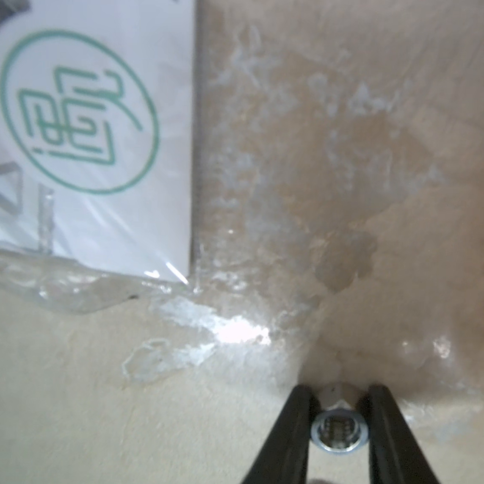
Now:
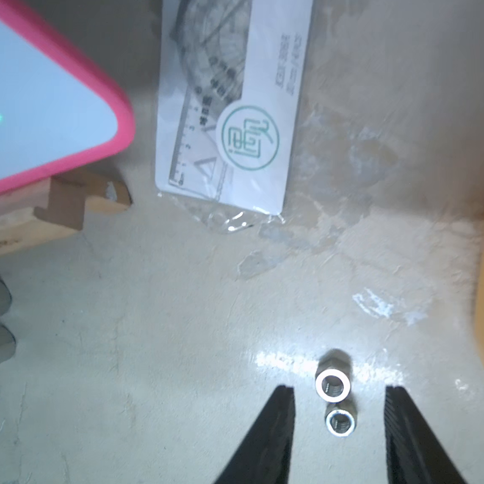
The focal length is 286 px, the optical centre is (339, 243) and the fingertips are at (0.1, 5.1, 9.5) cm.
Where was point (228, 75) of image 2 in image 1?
out of view
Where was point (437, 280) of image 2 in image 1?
out of view
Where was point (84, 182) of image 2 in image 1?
out of view
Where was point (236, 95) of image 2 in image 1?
out of view
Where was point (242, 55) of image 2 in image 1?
out of view
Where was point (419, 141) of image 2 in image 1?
[483, 118]
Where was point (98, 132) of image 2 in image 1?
out of view
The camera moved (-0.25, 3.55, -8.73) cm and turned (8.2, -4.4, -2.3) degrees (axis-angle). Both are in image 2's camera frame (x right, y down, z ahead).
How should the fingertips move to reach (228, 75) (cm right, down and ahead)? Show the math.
In image 1: out of view, so can't triangulate
Depth: about 15.6 cm
Right of the camera: about -6.1 cm
Down from the camera: about -8.6 cm
From the fingertips = (right, down, depth) - fingertips = (-6.1, -8.6, 15.6) - (0.1, 5.1, 9.5) = (-6.2, -13.7, 6.1) cm
Would closing now pinch that exact spot? no
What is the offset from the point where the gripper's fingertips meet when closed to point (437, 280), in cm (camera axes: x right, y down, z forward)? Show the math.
In image 1: out of view, so can't triangulate
Depth: about 17.1 cm
Right of the camera = (x - centre x) * depth / focal length = (437 - 339) * 17.1 / 286 = 5.9 cm
Down from the camera = (y - centre y) * depth / focal length = (280 - 243) * 17.1 / 286 = 2.2 cm
From the fingertips = (right, down, depth) - fingertips = (5.9, 2.2, 17.1) - (0.1, 5.1, 9.5) = (5.8, -2.9, 7.6) cm
Would closing now pinch that exact spot? no
